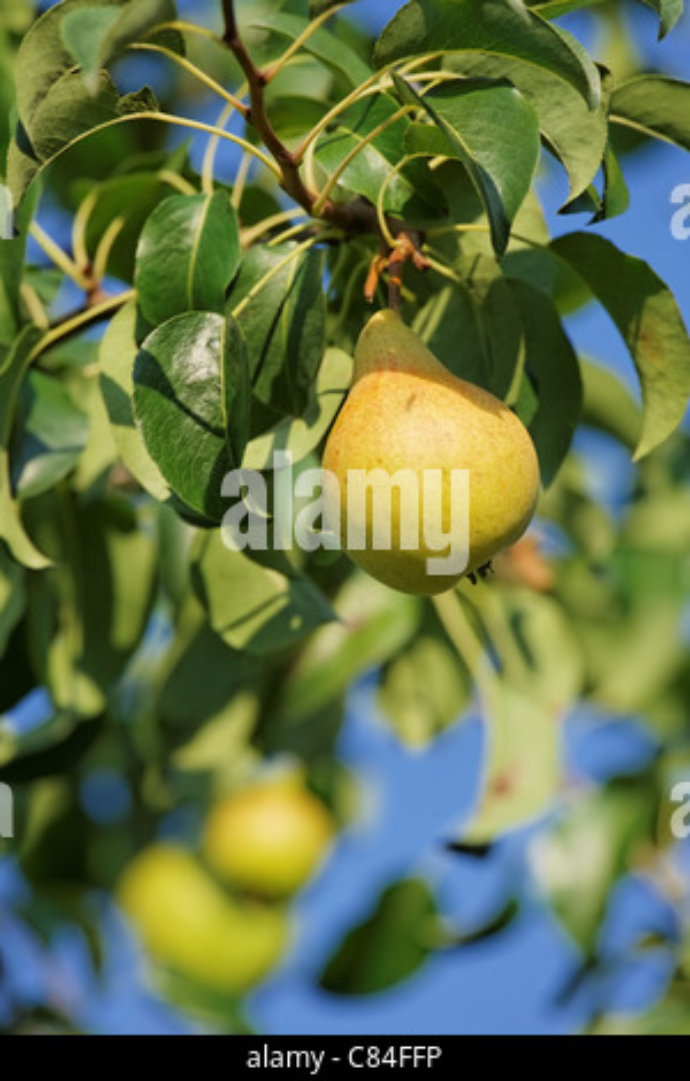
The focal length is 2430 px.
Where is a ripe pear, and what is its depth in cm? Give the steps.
Position in the image: (419, 445)
Endpoints: (380, 311), (458, 578)
Apparent size = sqrt((458 - 380)**2 + (578 - 311)**2) = 278 px
Actual size ~ 8.7 cm
Distance = focal length * actual size / apparent size = 2430 * 8.7 / 278 = 76.0 cm
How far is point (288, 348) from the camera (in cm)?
83.9
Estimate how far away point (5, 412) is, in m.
0.931
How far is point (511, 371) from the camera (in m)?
0.878
